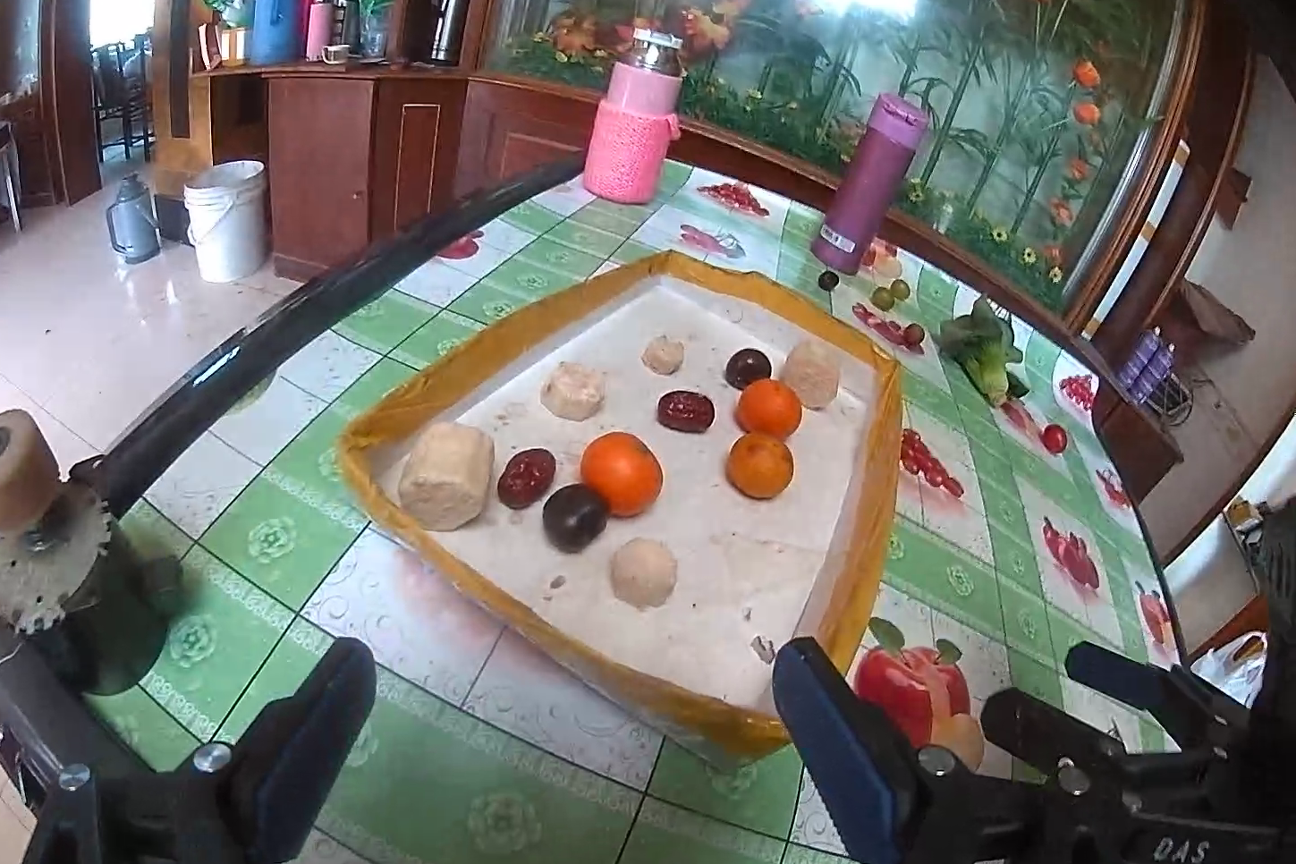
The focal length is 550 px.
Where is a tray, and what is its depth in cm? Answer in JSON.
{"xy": [881, 500], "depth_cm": 21.5}
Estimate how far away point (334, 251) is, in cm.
145.3
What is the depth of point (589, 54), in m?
1.060
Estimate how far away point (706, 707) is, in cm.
14.5
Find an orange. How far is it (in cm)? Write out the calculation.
Position in the image: (621, 472)
Edge pixels: (592, 441), (651, 506)
Size in the image = √((651 - 592)² + (506 - 441)²) = 88 px
Actual size ≈ 3.6 cm
Depth = focal length × actual size / size in the image = 550 × 3.6 / 88 = 22.5 cm
